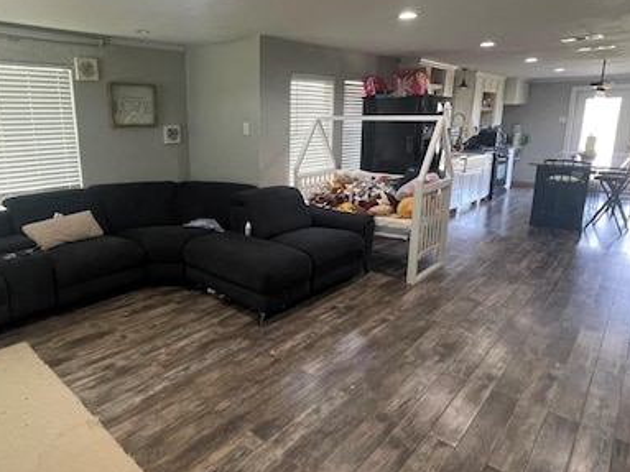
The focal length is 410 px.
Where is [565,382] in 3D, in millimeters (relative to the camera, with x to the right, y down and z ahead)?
(1431, 845, 2646)

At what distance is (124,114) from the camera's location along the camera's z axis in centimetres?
422

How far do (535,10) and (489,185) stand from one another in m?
4.78

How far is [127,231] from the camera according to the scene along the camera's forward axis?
3893 millimetres

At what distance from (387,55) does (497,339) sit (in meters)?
4.36

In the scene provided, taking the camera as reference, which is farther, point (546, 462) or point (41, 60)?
point (41, 60)

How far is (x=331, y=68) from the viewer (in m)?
5.15

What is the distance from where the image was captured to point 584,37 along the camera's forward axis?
4443mm

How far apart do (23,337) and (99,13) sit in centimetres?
252

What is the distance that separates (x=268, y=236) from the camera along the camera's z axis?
369 centimetres

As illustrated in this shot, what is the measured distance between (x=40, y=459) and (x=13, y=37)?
3.44 metres

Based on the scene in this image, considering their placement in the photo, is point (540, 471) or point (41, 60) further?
point (41, 60)

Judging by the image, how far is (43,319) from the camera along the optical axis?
2.98 metres

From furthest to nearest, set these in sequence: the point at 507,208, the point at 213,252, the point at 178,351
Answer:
the point at 507,208, the point at 213,252, the point at 178,351

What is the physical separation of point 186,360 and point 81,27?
3101 mm

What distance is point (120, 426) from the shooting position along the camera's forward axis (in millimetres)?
2034

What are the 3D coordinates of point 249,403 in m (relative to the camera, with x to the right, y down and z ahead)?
(-0.38, 0.90, 2.26)

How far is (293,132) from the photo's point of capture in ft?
16.1

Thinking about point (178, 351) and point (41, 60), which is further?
point (41, 60)

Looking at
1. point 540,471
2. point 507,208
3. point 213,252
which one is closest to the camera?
point 540,471

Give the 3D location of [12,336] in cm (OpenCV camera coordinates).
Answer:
(-217, 71, 274)

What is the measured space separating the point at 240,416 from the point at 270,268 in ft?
3.60

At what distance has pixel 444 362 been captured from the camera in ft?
9.08
